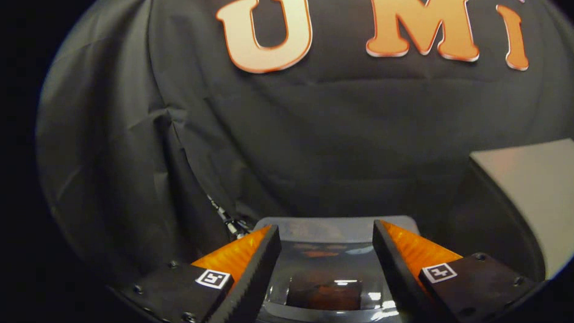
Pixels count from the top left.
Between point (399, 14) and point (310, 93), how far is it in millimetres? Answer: 361
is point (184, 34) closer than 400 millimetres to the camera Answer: Nope.
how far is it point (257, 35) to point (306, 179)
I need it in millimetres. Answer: 564
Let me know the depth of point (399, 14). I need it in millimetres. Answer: 308
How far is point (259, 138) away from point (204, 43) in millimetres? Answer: 439
